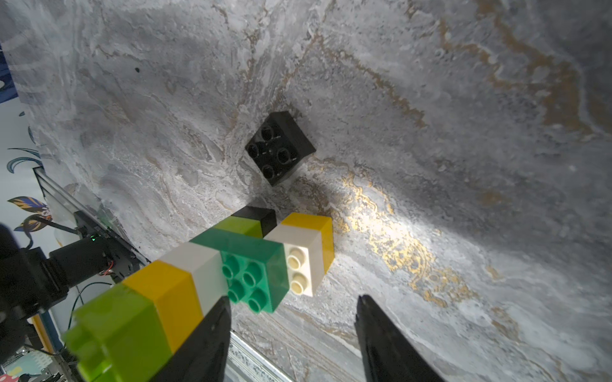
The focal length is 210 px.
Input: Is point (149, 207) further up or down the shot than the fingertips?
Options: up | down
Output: up
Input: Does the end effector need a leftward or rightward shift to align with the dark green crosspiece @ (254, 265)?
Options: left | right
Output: left
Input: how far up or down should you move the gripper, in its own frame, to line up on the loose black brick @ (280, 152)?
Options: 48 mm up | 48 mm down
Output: 48 mm up
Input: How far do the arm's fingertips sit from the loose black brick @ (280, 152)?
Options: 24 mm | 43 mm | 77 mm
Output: 77 mm
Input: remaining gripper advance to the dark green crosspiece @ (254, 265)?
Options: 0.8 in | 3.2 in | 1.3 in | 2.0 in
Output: 0.8 in
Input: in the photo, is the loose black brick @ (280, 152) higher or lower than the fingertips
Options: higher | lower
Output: higher
